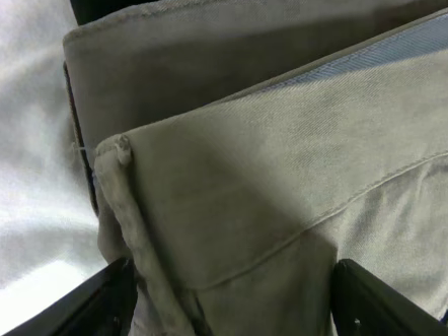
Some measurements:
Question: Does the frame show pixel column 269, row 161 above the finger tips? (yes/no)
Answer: Yes.

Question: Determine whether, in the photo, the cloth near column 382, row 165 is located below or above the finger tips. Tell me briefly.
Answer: In the photo, the cloth near column 382, row 165 is above the finger tips.

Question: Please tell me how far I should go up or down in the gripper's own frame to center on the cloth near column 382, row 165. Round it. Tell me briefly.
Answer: You need 1 inch up.

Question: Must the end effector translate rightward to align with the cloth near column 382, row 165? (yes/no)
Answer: yes

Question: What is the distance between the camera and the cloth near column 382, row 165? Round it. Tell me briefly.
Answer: 4 inches, roughly.

